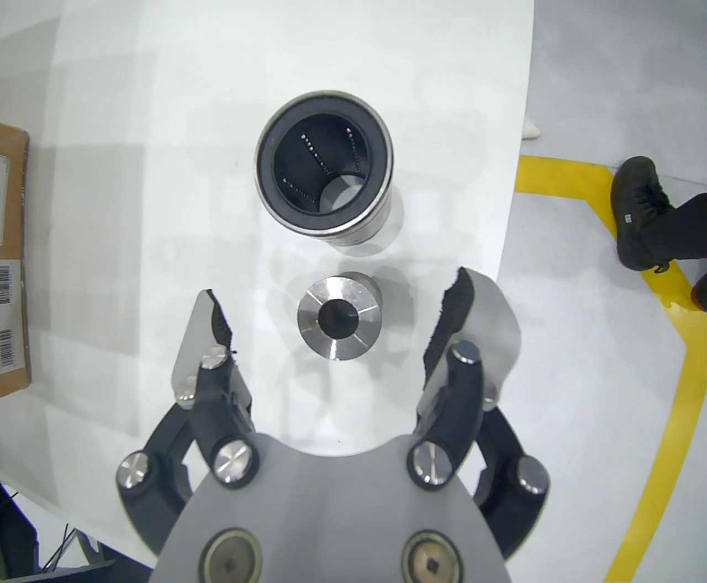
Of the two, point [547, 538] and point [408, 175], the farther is point [547, 538].
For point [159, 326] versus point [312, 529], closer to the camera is point [312, 529].
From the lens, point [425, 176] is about one hundred forty-nine millimetres away.
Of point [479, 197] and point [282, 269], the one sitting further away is point [282, 269].
